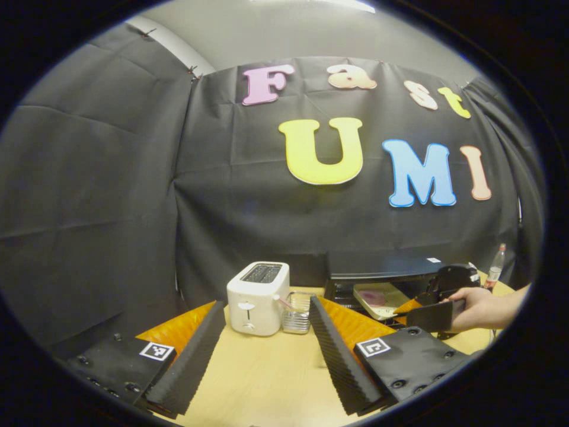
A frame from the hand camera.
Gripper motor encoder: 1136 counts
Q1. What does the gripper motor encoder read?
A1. The gripper motor encoder reads 1136 counts.

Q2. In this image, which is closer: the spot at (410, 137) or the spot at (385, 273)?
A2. The spot at (385, 273)

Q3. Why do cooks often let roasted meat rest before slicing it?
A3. Resting helps the meat keep more of its juices when it is cut.

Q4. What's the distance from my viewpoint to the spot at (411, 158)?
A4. About 66.1cm

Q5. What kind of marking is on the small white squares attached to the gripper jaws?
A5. Black printed marker patterns

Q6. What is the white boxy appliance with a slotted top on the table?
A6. It looks like a toaster.

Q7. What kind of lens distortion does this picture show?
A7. Fisheye, with dark rounded edges

